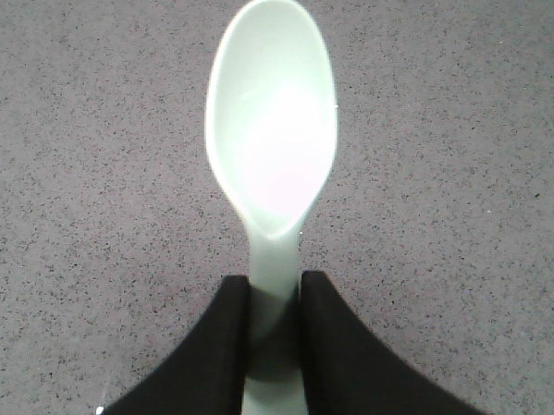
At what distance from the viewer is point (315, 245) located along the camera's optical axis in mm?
421

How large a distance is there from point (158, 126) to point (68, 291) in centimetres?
17.8

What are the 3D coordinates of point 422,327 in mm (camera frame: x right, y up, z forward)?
(124, -102, 399)

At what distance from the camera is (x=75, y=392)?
1.200ft

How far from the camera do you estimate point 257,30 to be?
142mm

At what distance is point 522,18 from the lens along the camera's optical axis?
1.780 ft

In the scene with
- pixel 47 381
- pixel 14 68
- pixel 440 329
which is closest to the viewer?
pixel 47 381

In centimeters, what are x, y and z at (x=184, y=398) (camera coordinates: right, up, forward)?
(-1.3, -2.7, 6.7)

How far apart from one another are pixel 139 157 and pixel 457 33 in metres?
0.385

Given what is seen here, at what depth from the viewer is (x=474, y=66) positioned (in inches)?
20.14

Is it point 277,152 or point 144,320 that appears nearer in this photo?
point 277,152

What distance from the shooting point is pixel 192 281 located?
0.403 meters

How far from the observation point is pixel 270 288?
0.381 feet

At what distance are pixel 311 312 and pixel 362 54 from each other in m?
0.463

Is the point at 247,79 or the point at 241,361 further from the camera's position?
the point at 247,79

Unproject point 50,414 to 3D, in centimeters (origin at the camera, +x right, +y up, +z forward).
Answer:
(-17.4, -15.9, 35.9)

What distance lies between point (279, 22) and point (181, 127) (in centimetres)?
34.0

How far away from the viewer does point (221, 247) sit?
1.366 ft

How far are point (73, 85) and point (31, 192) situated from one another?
12.4cm

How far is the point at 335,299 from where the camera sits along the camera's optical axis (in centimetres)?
10.1

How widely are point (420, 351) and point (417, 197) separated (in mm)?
142

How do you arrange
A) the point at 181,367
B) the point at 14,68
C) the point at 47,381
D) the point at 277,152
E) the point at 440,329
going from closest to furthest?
the point at 181,367, the point at 277,152, the point at 47,381, the point at 440,329, the point at 14,68

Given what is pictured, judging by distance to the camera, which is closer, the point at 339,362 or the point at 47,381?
the point at 339,362
